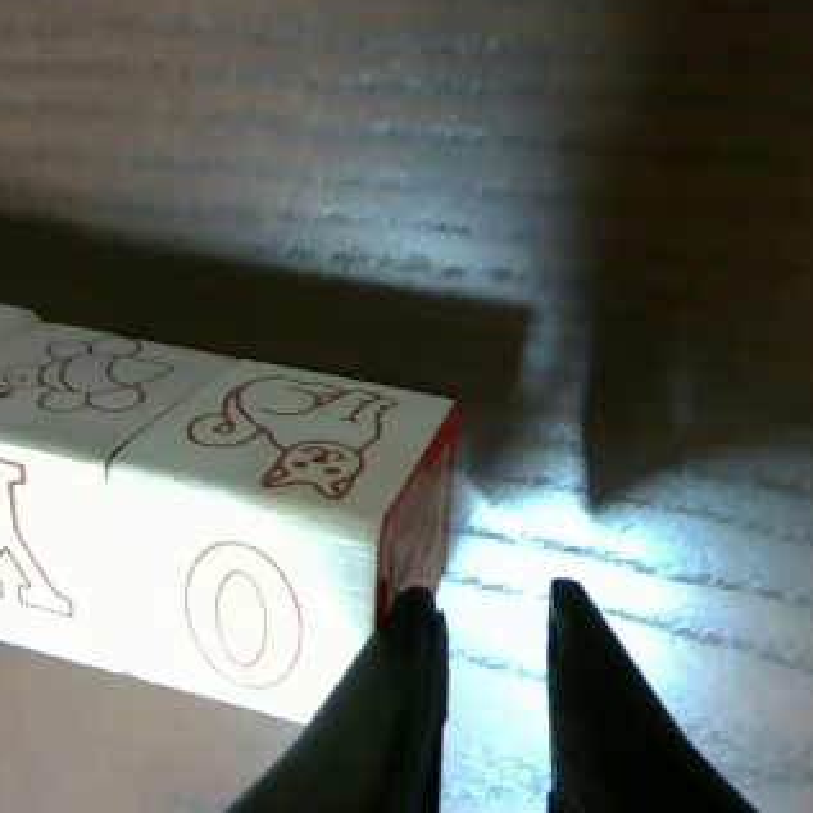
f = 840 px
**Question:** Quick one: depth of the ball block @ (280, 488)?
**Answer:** 8.7 cm

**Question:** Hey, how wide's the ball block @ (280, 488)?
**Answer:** 3.8 cm

